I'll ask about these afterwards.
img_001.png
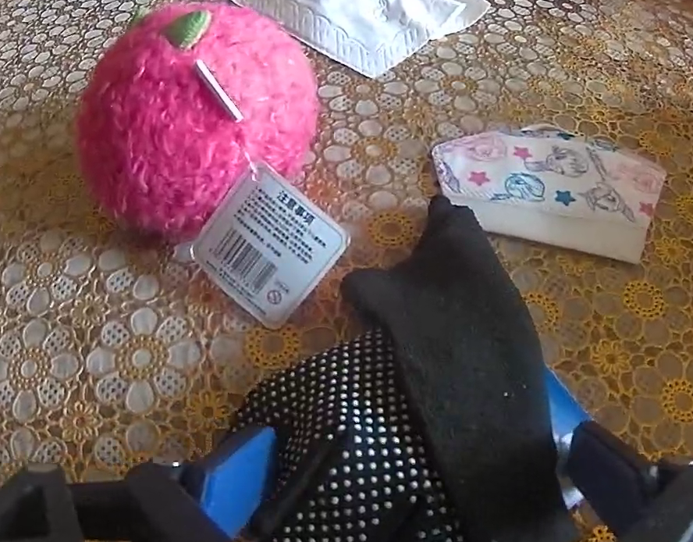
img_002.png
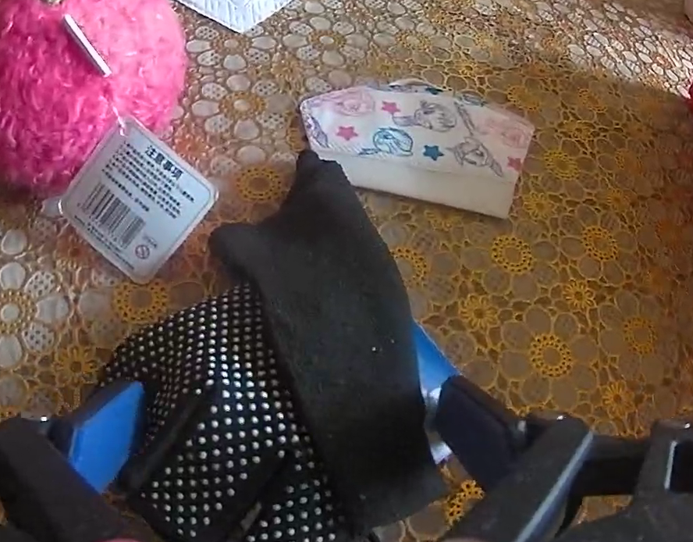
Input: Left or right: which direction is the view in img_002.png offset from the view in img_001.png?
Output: Right
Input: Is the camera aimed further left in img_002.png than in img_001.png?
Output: No
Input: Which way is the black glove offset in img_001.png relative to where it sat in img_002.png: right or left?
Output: Right
